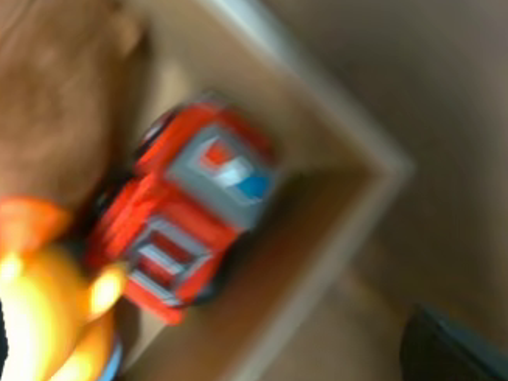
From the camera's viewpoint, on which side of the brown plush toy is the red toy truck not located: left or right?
Left.
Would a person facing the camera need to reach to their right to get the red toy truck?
Yes.
